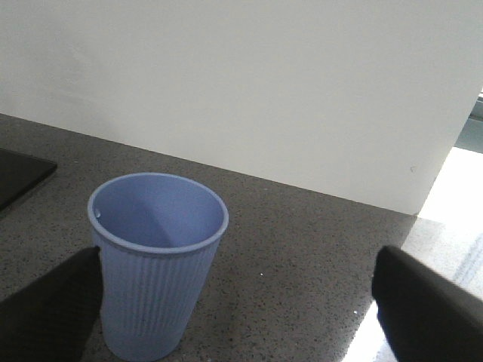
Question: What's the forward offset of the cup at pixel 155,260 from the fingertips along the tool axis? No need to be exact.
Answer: approximately 0.07 meters

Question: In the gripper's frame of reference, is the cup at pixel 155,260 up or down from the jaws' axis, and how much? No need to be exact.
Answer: down 0.04 meters

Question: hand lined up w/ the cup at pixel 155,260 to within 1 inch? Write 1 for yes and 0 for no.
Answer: 0

